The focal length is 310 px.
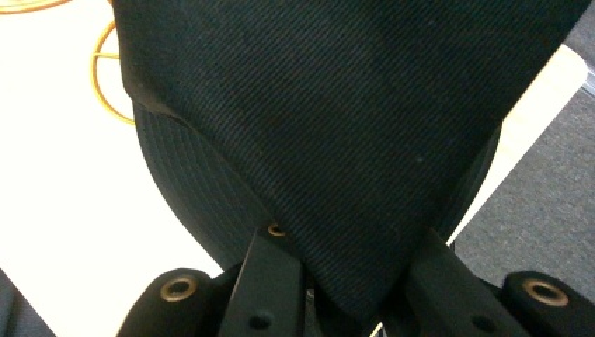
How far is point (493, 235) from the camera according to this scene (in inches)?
36.50

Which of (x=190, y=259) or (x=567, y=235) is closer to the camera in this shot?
(x=190, y=259)

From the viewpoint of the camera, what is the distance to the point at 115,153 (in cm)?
33.1

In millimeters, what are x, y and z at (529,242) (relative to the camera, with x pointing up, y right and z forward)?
(-226, 710, 922)

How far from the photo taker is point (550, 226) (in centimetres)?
93.1

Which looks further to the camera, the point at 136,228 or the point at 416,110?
the point at 136,228

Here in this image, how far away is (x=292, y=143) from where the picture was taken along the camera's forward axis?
6.9 cm

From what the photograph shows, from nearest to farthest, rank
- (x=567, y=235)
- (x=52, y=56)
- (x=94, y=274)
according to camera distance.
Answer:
(x=94, y=274) → (x=52, y=56) → (x=567, y=235)

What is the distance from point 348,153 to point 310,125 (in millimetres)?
10

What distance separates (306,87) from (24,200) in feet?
1.282

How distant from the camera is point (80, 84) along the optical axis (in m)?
0.347

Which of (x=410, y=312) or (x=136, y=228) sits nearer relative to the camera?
(x=410, y=312)

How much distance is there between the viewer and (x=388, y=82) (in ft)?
0.213

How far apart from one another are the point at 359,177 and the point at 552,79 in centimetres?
40.4

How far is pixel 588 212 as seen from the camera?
0.939 m

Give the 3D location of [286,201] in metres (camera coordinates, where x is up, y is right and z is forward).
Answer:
(-0.008, -0.002, 0.070)

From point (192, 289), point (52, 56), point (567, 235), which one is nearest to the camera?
point (192, 289)

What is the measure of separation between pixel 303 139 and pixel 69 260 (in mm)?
350

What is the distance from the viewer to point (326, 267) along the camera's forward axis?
69mm

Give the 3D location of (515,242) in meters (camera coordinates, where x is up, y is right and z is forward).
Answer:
(-0.226, 0.667, 0.923)

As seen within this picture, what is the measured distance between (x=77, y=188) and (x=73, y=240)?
0.054 meters

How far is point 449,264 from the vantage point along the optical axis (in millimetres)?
68

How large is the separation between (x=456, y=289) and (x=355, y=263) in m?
0.020
